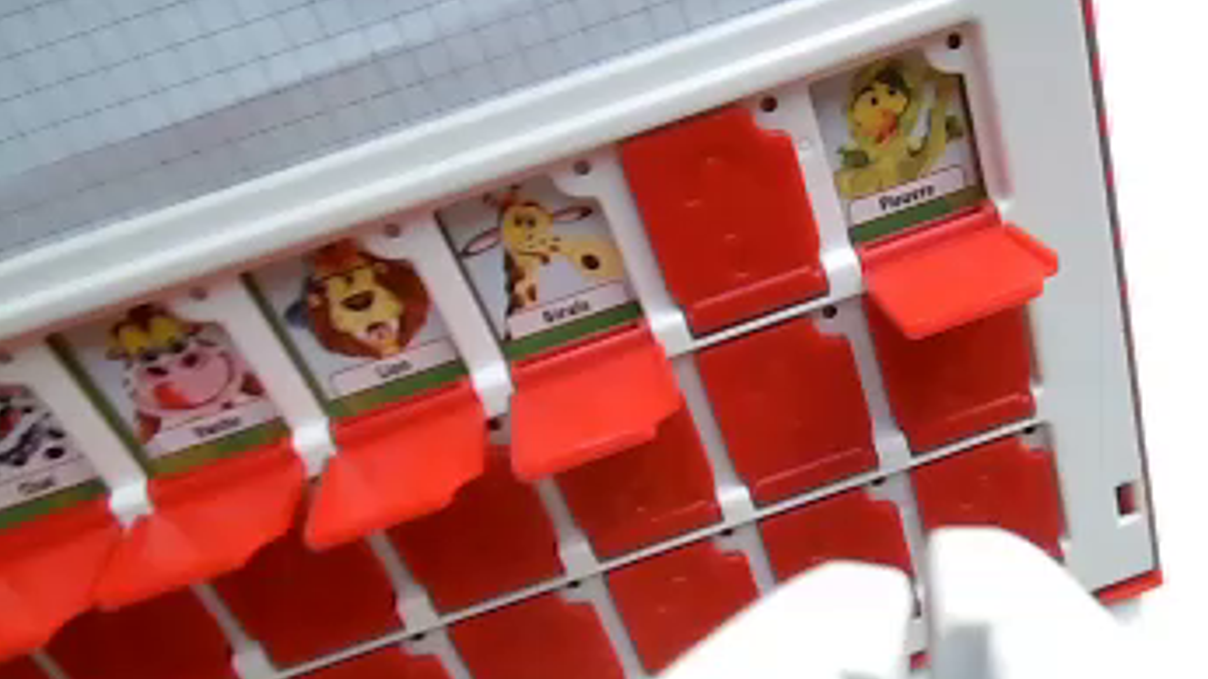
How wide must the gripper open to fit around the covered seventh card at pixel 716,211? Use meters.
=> around 0.026m
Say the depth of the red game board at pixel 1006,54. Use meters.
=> around 0.188m
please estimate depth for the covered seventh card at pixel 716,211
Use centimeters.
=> around 19.3cm
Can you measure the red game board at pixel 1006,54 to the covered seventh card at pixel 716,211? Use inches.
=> around 2.0in
